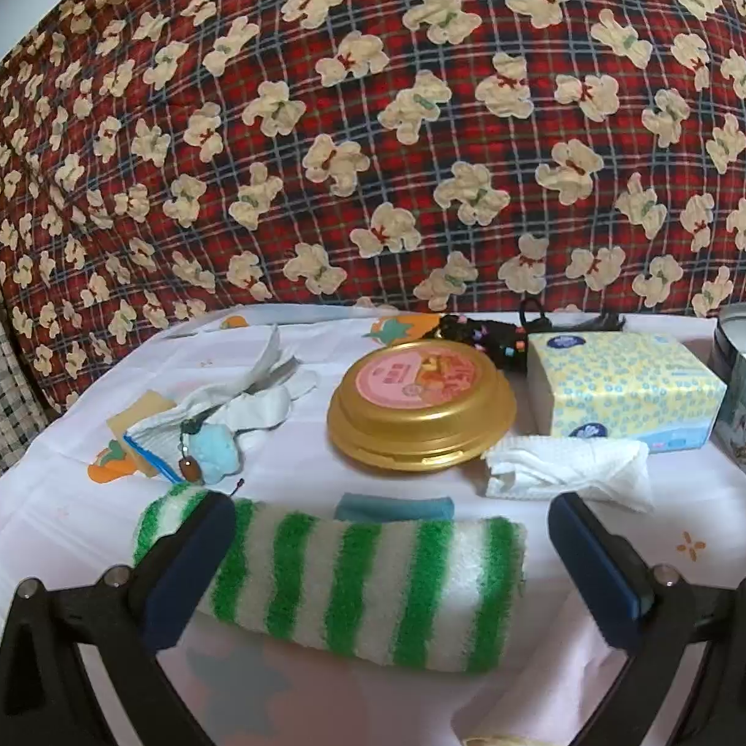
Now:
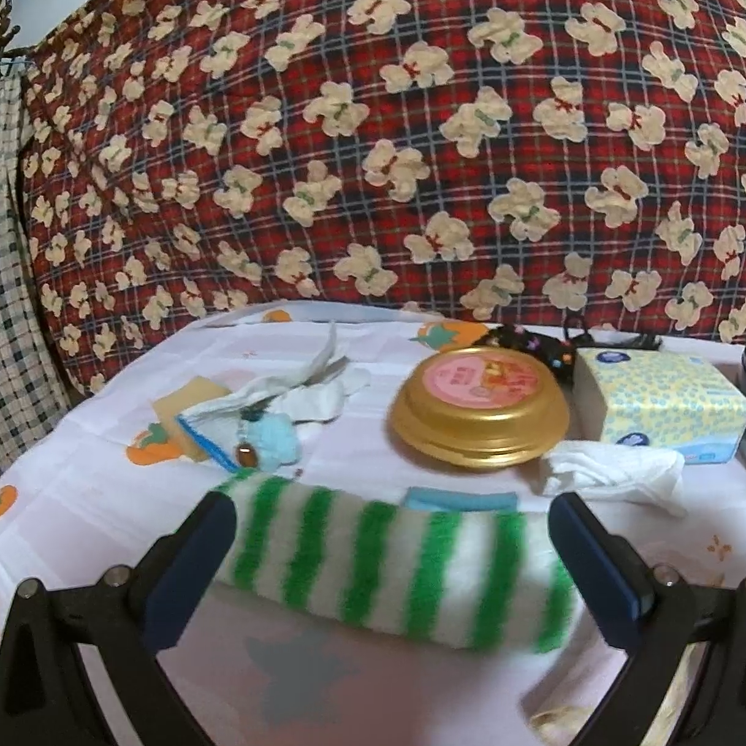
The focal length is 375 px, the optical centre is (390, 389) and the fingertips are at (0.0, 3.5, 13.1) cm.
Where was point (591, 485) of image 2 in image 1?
[536, 485]
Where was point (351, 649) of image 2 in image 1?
[283, 664]
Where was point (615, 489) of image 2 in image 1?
[566, 488]
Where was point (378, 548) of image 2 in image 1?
[297, 561]
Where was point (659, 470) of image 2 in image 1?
[618, 463]
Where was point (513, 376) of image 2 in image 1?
[450, 371]
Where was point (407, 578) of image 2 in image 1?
[328, 592]
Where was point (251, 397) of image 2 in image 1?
[192, 409]
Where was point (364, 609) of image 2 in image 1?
[289, 623]
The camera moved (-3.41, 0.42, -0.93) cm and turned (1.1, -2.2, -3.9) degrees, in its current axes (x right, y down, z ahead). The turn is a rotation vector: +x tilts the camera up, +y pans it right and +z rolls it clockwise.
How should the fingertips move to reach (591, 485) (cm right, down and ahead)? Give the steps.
In image 1: (536, 485)
Lens distortion: too large to triangulate
Estimated depth ~ 18.4 cm
Right of the camera ~ 11.2 cm
Down from the camera ~ 5.4 cm
From the fingertips = (right, down, depth) - fingertips = (11.2, 5.4, 18.4) - (0.0, 3.5, 13.1) = (11.2, 1.9, 5.3) cm
Would closing now pinch that exact spot? no
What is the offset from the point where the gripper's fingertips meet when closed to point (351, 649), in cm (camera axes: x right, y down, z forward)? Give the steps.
In image 1: (283, 664)
Lens distortion: too large to triangulate
Estimated depth ~ 14.2 cm
Right of the camera ~ -1.8 cm
Down from the camera ~ 12.0 cm
From the fingertips = (right, down, depth) - fingertips = (-1.8, 12.0, 14.2) - (0.0, 3.5, 13.1) = (-1.8, 8.5, 1.1) cm
Would closing now pinch that exact spot? no
